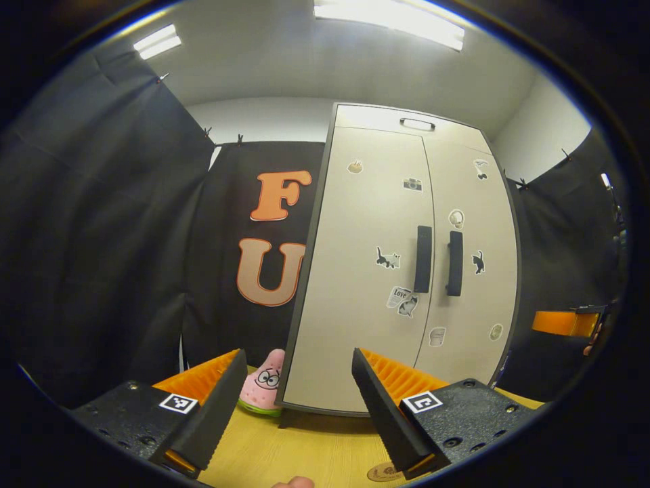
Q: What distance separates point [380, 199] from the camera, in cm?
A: It's about 46.7 cm away.
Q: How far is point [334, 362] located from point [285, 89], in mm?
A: They're about 2142 mm apart.
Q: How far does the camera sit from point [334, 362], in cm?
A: That's 39.0 cm.
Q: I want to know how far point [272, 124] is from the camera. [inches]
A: Looks like 54.5 in.
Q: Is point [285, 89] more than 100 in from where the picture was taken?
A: Nope.
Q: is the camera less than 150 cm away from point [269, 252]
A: Yep.
